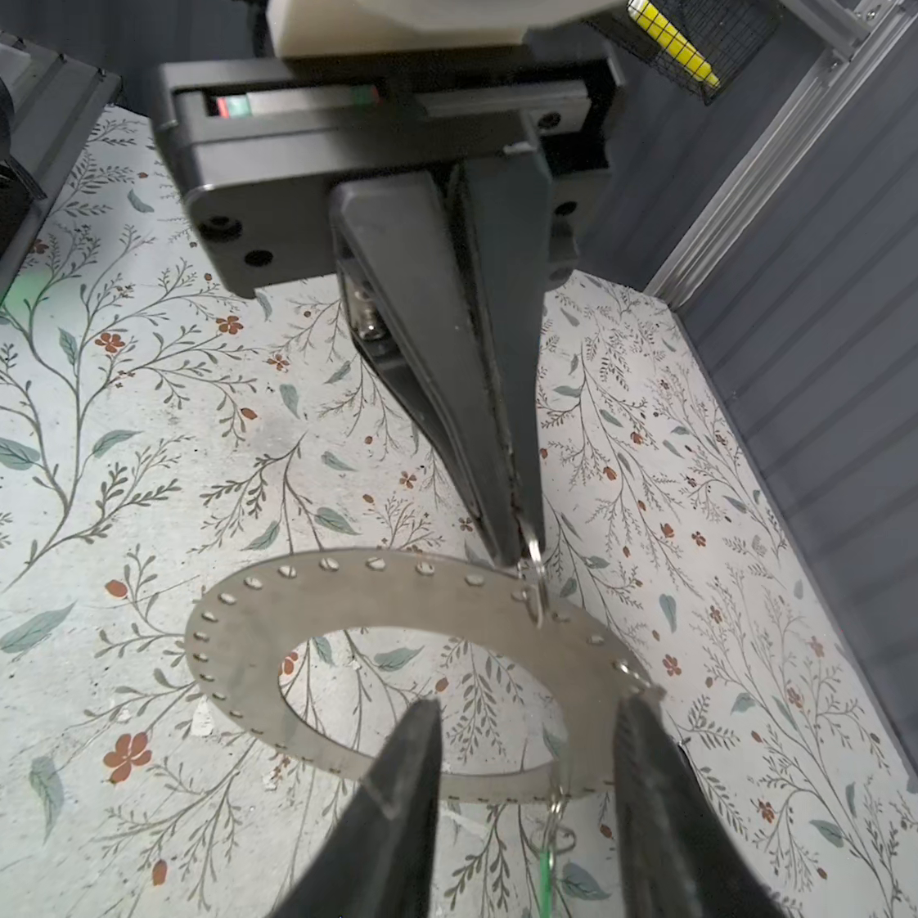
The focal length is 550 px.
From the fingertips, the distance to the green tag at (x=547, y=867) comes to 26.8 cm.
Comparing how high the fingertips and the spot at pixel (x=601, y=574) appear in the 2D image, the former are lower.
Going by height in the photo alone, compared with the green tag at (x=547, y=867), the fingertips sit higher.
